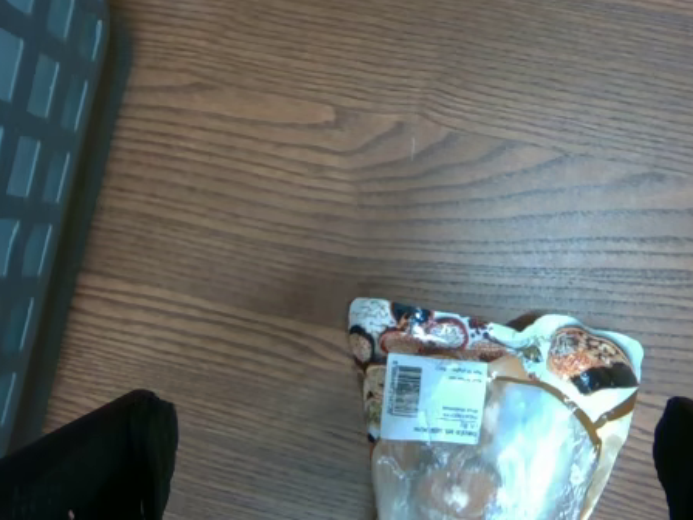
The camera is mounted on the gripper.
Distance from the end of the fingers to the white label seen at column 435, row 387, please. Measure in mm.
149
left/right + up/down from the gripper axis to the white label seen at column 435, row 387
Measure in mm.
right: 13, down: 95
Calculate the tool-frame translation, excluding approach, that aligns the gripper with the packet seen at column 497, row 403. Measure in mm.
right: 44, down: 107
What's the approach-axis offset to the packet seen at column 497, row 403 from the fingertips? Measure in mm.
116
